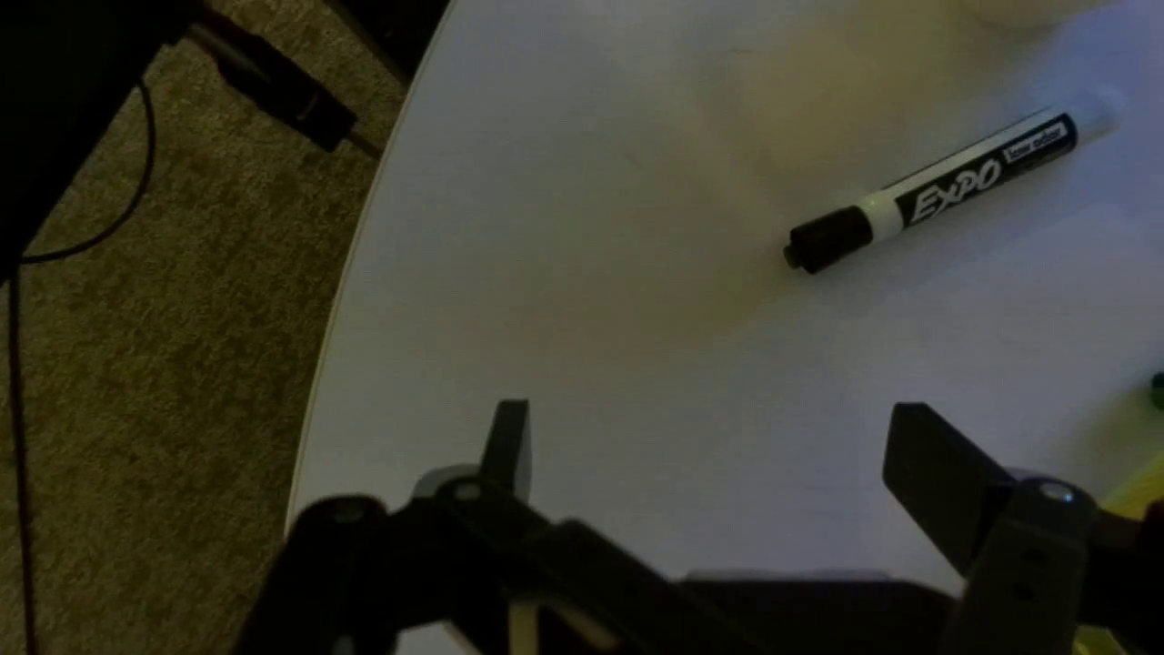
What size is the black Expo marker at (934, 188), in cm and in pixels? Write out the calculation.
Physical size ≈ 13.3 cm
Opposite edges: (786, 259), (1122, 99)
Size in the image = sqrt((1122 - 786)^2 + (259 - 99)^2) = 372 px
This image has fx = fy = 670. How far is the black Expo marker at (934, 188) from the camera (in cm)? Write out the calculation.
Distance from the camera = focal length * physical size / size in the image = 670 * 13.3 / 372 = 24.0 cm
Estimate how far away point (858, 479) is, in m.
0.25
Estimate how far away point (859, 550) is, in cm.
25.1
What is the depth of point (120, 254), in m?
1.03
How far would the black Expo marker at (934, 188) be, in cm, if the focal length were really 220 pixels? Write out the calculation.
Distance from the camera = focal length * physical size / size in the image = 220 * 13.3 / 372 = 7.9 cm
